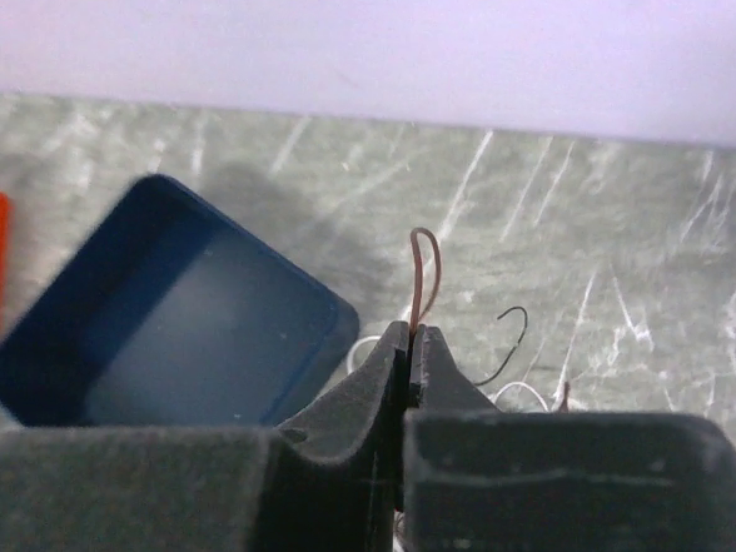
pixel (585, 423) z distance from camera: 1.3 in.
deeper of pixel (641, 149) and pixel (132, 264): Pixel (132, 264).
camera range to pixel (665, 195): 14.3 in.
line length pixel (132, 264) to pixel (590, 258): 13.4 in.
